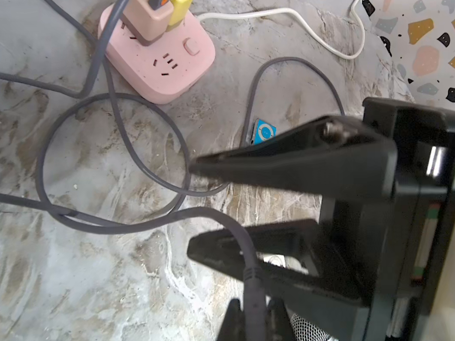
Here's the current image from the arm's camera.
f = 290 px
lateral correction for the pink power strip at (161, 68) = Left
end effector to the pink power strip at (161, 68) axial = 0.23 metres
